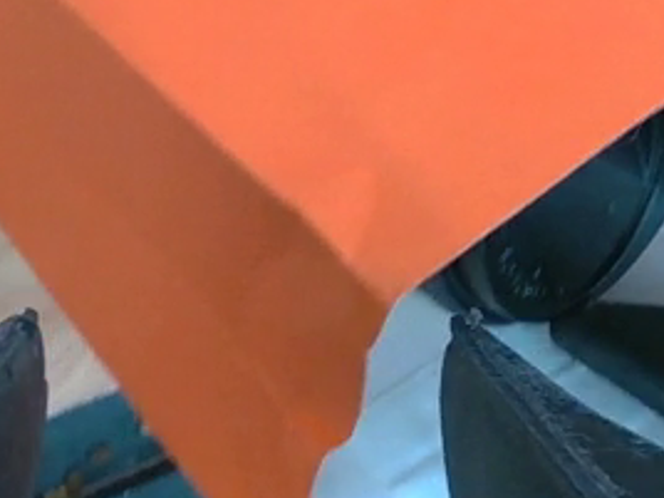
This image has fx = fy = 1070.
estimated depth of the point at (244, 211)	5.8 inches
z offset the point at (598, 298) from the point at (142, 256)	2.9 inches
straight-line distance the point at (179, 100) to the point at (417, 16)	1.5 inches
